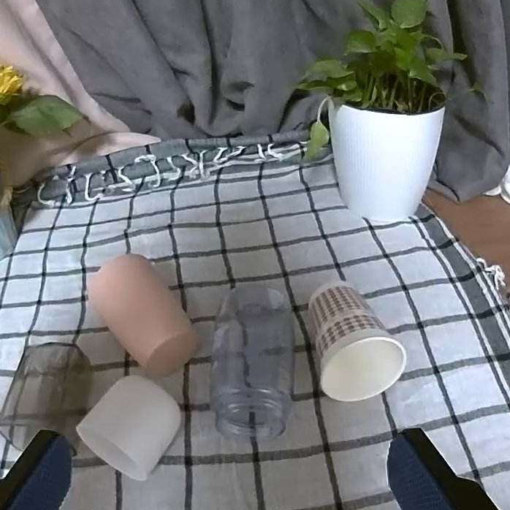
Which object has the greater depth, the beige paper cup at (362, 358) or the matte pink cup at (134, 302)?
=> The matte pink cup.
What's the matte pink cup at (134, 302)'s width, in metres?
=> 0.066 metres.
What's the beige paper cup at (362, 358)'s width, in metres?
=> 0.059 metres.
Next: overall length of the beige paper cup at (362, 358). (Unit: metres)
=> 0.099 metres.
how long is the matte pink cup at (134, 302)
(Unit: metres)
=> 0.120 metres.
